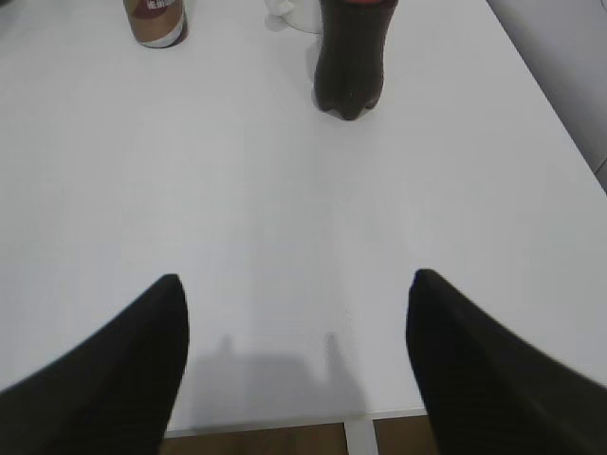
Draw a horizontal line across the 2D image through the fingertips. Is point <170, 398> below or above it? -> below
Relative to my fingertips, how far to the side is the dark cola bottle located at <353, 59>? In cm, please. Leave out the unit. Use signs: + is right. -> +4.5
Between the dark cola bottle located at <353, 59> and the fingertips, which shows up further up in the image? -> the dark cola bottle located at <353, 59>
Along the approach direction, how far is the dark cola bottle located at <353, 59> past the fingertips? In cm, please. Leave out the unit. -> 27.1
